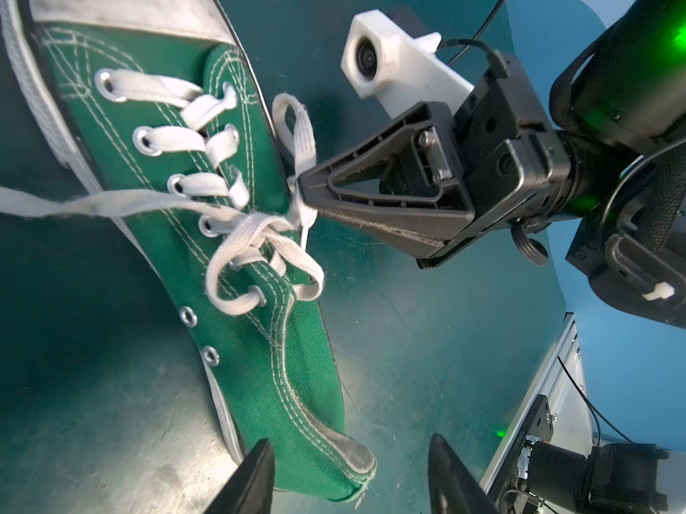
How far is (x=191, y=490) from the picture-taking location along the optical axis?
14.0 cm

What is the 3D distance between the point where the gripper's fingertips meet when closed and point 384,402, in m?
0.149

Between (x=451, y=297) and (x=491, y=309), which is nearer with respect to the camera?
(x=451, y=297)

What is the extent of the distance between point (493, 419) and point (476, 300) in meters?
0.140

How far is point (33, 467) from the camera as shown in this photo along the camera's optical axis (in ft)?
0.359

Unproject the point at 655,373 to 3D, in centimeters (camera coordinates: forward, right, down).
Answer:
(49.9, 57.4, 19.9)

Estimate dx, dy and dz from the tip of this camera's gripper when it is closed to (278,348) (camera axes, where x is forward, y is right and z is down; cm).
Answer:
(3.4, -2.9, -1.9)

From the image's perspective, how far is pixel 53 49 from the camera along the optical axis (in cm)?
10.0

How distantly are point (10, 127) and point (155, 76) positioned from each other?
60mm

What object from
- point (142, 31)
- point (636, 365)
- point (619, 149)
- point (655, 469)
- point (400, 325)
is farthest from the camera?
point (636, 365)

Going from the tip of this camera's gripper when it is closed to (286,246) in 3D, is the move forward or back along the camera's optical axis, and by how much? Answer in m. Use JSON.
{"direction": "forward", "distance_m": 0.032}

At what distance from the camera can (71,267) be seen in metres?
0.122

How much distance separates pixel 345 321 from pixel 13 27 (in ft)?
0.619

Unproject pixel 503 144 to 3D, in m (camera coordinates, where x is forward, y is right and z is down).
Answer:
(0.121, 0.067, -0.043)

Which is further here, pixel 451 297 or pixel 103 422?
pixel 451 297

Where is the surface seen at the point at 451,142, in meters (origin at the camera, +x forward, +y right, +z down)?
(0.145, 0.054, -0.052)

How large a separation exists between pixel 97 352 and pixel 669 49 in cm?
26.6

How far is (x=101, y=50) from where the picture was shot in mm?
104

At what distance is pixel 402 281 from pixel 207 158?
17.7 centimetres

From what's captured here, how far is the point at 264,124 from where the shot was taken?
14.8cm

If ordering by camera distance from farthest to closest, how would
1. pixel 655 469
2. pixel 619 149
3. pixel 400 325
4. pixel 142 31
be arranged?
pixel 655 469 → pixel 400 325 → pixel 619 149 → pixel 142 31

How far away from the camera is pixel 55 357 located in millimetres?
117

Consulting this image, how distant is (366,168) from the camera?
0.152 metres

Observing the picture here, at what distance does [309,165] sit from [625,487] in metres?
0.427

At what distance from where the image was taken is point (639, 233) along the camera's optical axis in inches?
5.93

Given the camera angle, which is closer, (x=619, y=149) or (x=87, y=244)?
(x=87, y=244)

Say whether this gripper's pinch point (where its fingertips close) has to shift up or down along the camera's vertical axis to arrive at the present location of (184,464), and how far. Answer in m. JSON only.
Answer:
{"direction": "down", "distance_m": 0.041}
